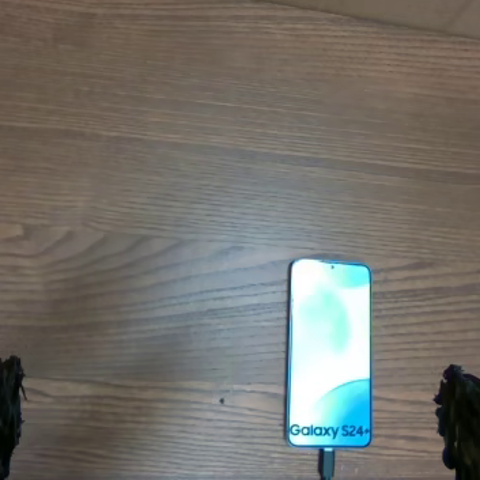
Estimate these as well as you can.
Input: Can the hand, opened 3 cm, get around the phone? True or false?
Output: False.
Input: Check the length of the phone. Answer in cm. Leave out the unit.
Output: 15.6
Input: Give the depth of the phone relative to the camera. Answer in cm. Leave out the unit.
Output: 37.2
